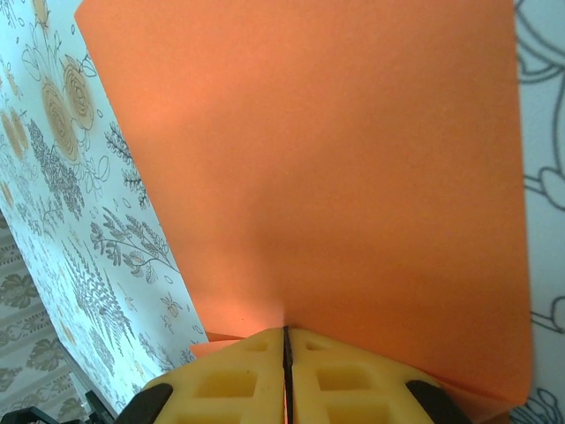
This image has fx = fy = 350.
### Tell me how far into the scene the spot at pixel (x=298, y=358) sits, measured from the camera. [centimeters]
7.2 cm

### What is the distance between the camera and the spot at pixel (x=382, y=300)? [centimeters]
6.7 cm

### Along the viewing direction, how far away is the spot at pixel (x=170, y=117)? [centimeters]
9.4 cm

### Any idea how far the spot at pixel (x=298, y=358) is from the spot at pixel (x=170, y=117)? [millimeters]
70 mm

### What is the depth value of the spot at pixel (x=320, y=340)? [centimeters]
8.1 cm

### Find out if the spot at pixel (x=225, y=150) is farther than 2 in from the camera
yes

